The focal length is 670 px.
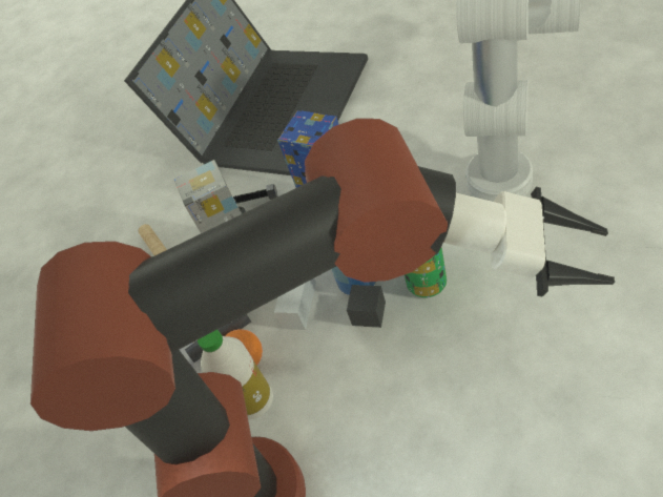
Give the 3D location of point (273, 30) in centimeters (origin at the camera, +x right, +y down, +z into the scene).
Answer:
(-13.9, -52.2, 157.6)

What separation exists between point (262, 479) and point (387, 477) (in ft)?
0.56

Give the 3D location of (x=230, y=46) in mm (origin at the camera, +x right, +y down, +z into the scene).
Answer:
(-217, -433, 1408)

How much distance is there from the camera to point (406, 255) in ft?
2.08

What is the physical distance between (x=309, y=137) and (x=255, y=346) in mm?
328

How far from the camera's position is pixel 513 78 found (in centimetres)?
94.8

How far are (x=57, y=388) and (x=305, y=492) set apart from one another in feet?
1.55

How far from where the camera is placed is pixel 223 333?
3.446 feet

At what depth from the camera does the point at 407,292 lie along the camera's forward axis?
3.442 feet

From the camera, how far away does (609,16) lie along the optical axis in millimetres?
1340

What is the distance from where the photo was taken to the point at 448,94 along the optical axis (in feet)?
4.28

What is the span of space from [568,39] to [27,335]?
3.840 ft

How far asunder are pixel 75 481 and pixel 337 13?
114.2cm

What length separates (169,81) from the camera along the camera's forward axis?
1273 mm

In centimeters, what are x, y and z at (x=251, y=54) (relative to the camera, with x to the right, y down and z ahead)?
(-17.7, -43.2, 145.8)

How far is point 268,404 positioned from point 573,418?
41.6 cm

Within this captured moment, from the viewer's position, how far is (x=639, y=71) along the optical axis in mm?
1228

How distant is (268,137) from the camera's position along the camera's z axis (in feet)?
4.36
